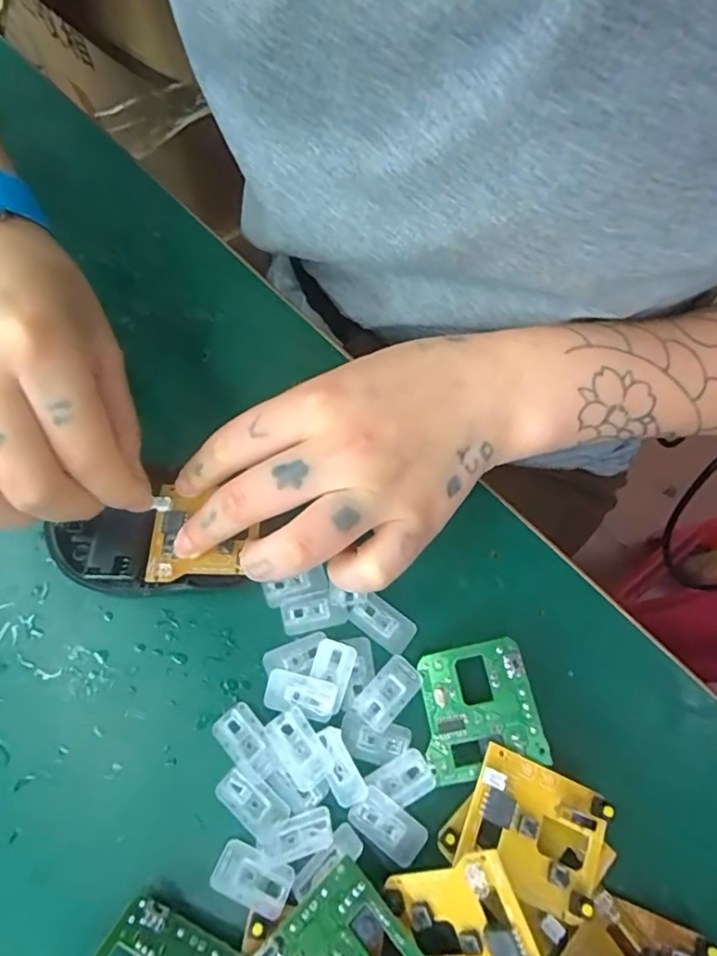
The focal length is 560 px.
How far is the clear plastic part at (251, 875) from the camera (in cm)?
19.3
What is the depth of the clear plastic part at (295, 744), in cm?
21.1
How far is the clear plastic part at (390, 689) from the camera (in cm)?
22.0
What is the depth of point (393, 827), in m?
0.20
